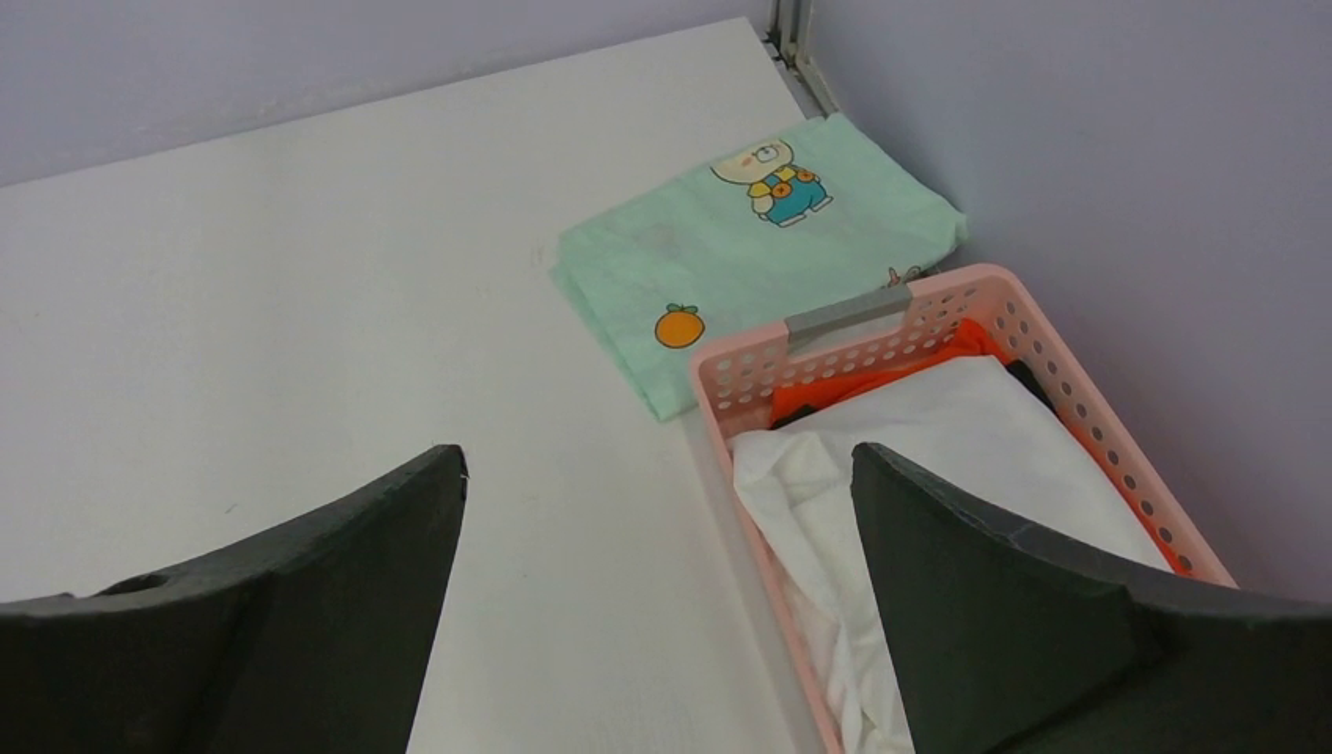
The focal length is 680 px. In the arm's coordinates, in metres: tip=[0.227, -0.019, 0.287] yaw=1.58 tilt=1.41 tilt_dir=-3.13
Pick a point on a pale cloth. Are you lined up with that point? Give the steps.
Pale cloth: pixel (943, 421)
Where the gripper would land, going straight down: (688, 648)
Offset right in the picture ≈ 0.149 m
Offset up in the picture ≈ 0.110 m
Picture right, in the arm's axes = (cos(yaw), sin(yaw)) = (cos(1.58), sin(1.58)) = (-0.009, 1.000)
Picture up, in the arm's axes = (-sin(yaw), cos(yaw)) = (-1.000, -0.009)
Move = offset right × picture right + offset up × picture up = 0.149 × (-0.009, 1.000) + 0.110 × (-1.000, -0.009) = (-0.111, 0.148) m
Target = tip + move = (0.227, -0.019) + (-0.111, 0.148) = (0.116, 0.129) m
Length of the move = √((-0.111)² + 0.148²) = 0.185 m
Lined up (within 0.02 m)? 0.185 ≥ 0.02, so no
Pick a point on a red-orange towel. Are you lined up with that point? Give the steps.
Red-orange towel: pixel (841, 390)
Where the gripper would land, going straight down: (688, 648)
Offset right in the picture ≈ 0.104 m
Offset up in the picture ≈ 0.155 m
Picture right, in the arm's axes = (cos(yaw), sin(yaw)) = (cos(1.58), sin(1.58)) = (-0.009, 1.000)
Picture up, in the arm's axes = (-sin(yaw), cos(yaw)) = (-1.000, -0.009)
Move = offset right × picture right + offset up × picture up = 0.104 × (-0.009, 1.000) + 0.155 × (-1.000, -0.009) = (-0.156, 0.103) m
Target = tip + move = (0.227, -0.019) + (-0.156, 0.103) = (0.071, 0.084) m
Length of the move = √((-0.156)² + 0.103²) = 0.187 m
Lined up (within 0.02 m)? 0.187 ≥ 0.02, so no
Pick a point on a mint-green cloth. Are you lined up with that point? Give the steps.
Mint-green cloth: pixel (754, 252)
Where the gripper would land, going straight down: (688, 648)
Offset right in the picture ≈ 0.058 m
Offset up in the picture ≈ 0.282 m
Picture right, in the arm's axes = (cos(yaw), sin(yaw)) = (cos(1.58), sin(1.58)) = (-0.009, 1.000)
Picture up, in the arm's axes = (-sin(yaw), cos(yaw)) = (-1.000, -0.009)
Move = offset right × picture right + offset up × picture up = 0.058 × (-0.009, 1.000) + 0.282 × (-1.000, -0.009) = (-0.283, 0.055) m
Target = tip + move = (0.227, -0.019) + (-0.283, 0.055) = (-0.056, 0.036) m
Length of the move = √((-0.283)² + 0.055²) = 0.288 m
Lined up (within 0.02 m)? 0.288 ≥ 0.02, so no
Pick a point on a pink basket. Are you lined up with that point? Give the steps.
Pink basket: pixel (1100, 412)
Where the gripper would land, going straight down: (688, 648)
Offset right in the picture ≈ 0.234 m
Offset up in the picture ≈ 0.110 m
Picture right, in the arm's axes = (cos(yaw), sin(yaw)) = (cos(1.58), sin(1.58)) = (-0.009, 1.000)
Picture up, in the arm's axes = (-sin(yaw), cos(yaw)) = (-1.000, -0.009)
Move = offset right × picture right + offset up × picture up = 0.234 × (-0.009, 1.000) + 0.110 × (-1.000, -0.009) = (-0.112, 0.233) m
Target = tip + move = (0.227, -0.019) + (-0.112, 0.233) = (0.115, 0.214) m
Length of the move = √((-0.112)² + 0.233²) = 0.259 m
Lined up (within 0.02 m)? 0.259 ≥ 0.02, so no
